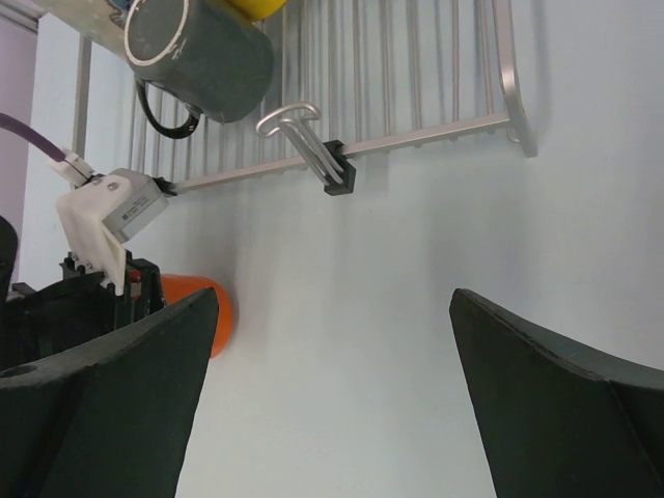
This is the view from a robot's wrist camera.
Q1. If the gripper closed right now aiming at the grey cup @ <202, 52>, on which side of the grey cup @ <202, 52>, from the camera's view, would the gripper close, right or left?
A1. right

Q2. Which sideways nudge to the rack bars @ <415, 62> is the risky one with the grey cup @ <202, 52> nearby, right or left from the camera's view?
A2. left

